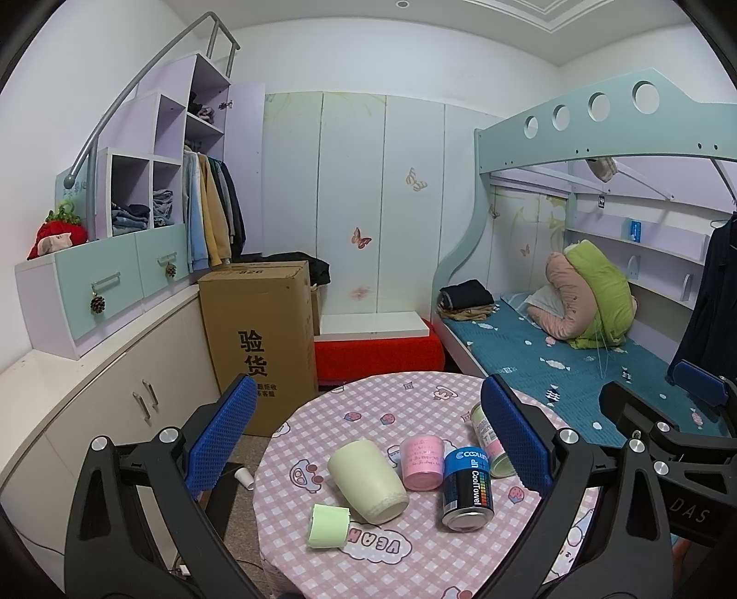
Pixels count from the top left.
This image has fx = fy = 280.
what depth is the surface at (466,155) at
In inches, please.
65.1 inches
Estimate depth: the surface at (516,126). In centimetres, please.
114.5 centimetres
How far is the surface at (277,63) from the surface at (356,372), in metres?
2.051 metres
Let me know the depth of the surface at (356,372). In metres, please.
1.576 metres
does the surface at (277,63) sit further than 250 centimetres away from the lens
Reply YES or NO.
NO
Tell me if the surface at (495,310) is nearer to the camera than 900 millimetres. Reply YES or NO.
NO
